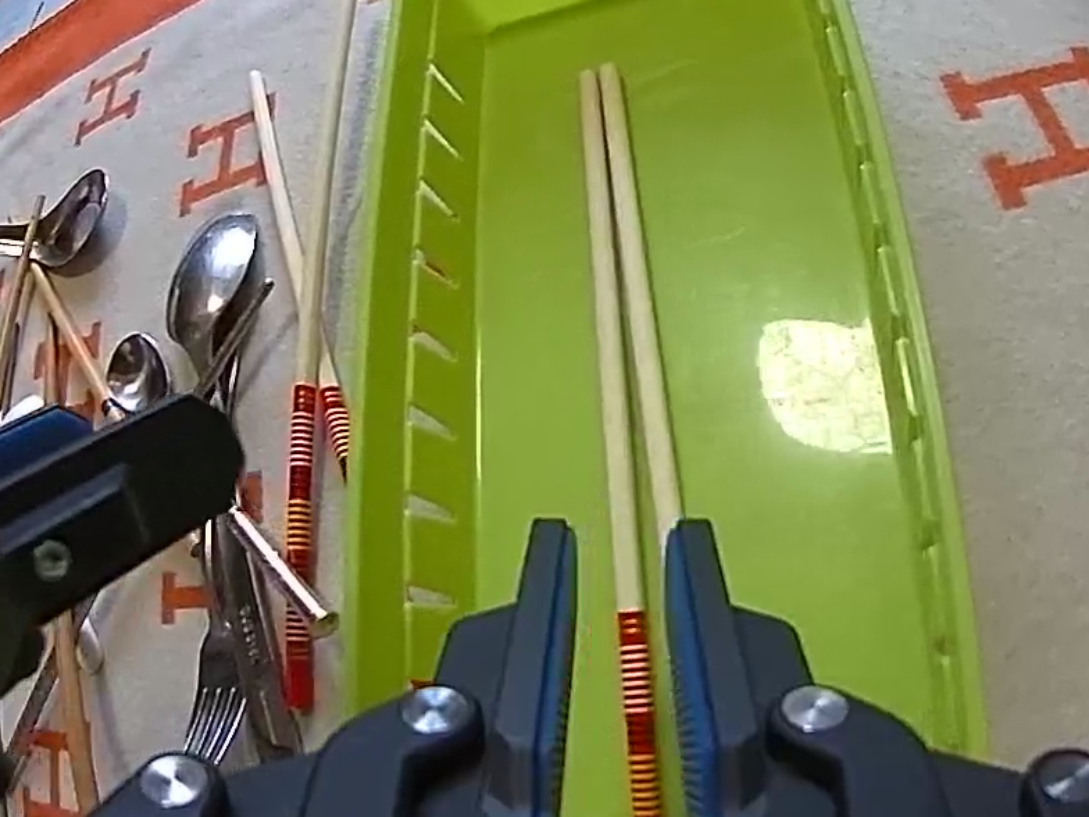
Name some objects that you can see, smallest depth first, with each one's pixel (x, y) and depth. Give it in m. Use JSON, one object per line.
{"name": "metal fork", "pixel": [218, 703], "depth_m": 0.207}
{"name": "wooden chopstick", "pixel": [335, 414], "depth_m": 0.226}
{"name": "metal spoon", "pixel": [217, 286], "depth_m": 0.257}

